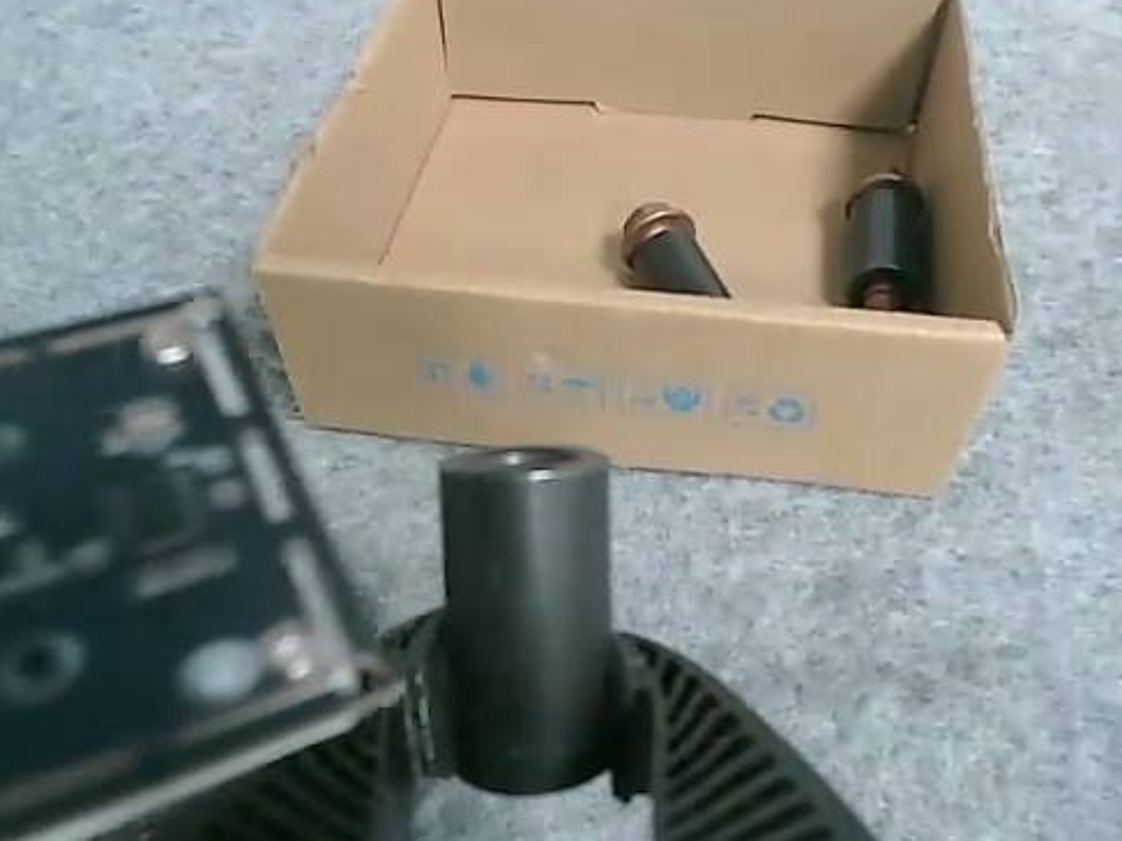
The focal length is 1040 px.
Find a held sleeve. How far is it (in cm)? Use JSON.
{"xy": [524, 588], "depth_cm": 11.4}
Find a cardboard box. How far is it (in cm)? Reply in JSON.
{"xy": [634, 390], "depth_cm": 22.1}
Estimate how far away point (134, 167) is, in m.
0.32
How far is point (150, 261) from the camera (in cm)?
29.1
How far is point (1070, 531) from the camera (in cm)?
22.9
